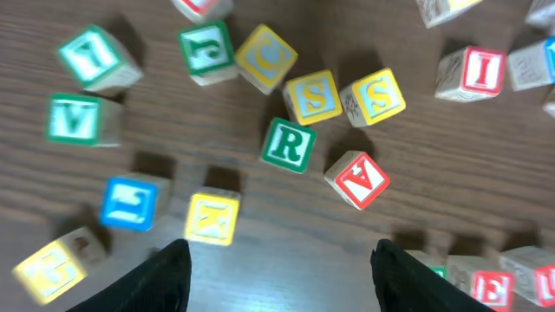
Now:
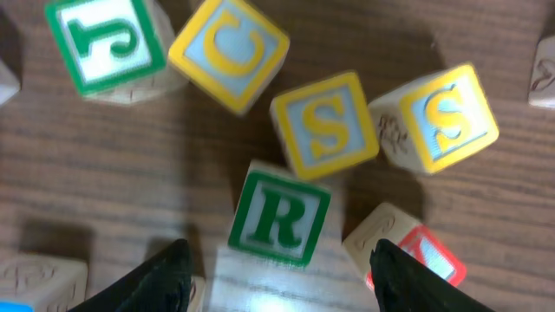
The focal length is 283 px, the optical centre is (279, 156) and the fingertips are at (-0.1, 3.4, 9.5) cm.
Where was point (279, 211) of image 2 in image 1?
[288, 139]
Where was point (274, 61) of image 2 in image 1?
[288, 64]
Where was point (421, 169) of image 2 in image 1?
[365, 123]
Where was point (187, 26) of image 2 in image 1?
[246, 44]
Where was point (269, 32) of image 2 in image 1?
[286, 49]
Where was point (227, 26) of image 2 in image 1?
[265, 44]
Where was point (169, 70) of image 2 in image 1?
[236, 66]
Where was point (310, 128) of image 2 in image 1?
[306, 97]
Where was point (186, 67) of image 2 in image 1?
[245, 64]
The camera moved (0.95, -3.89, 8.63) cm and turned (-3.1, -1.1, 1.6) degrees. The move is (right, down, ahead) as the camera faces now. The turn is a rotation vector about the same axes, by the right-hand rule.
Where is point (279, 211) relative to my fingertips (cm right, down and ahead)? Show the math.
Same point in image 1: (288, 139)
Lens distortion: small
With the camera's turn undone = (288, 139) rotated by (3.1, 1.1, -1.6) degrees = (293, 123)
Parallax in y = 123 - 211 = -88 px
Pixels from centre = 123 - 156 = -33 px
Depth = (focal length × move down - pixels from centre × move ahead) / parallax = (283 × (-3.89) - (-33) × 8.63) / (-88) = (-1100.87 - (-284.79)) / (-88) = -816.08 / (-88) = 9.3 cm
Right of the camera = (x - centre x) × depth / focal length = (279 - 279) × 9.3 / 283 = 0.0 cm
Down from the camera = (y - centre y) × depth / focal length = (211 - 156) × 9.3 / 283 = 1.8 cm
From the fingertips = (right, down, depth) - fingertips = (0.0, 1.8, 9.3) - (-0.1, 3.4, 9.5) = (0.1, -1.6, -0.2) cm
Between the fingers? maybe
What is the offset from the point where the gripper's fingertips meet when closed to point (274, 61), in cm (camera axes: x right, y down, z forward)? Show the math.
Same point in image 1: (288, 64)
Lens distortion: small
With the camera's turn undone = (288, 64) rotated by (3.1, 1.1, -1.6) degrees = (291, 46)
Parallax in x = 291 - 274 = 17 px
Pixels from centre = 291 - 279 = 12 px
Depth = (focal length × move right - pixels from centre × move ahead) / parallax = (283 × 0.95 - 12 × 8.63) / 17 = (268.85 - 103.56) / 17 = 165.29 / 17 = 9.7 cm
Right of the camera = (x - centre x) × depth / focal length = (274 - 279) × 9.7 / 283 = -0.2 cm
Down from the camera = (y - centre y) × depth / focal length = (61 - 156) × 9.7 / 283 = -3.3 cm
From the fingertips = (right, down, depth) - fingertips = (-0.2, -3.3, 9.7) - (-0.1, 3.4, 9.5) = (-0.1, -6.7, 0.2) cm
Between the fingers? no
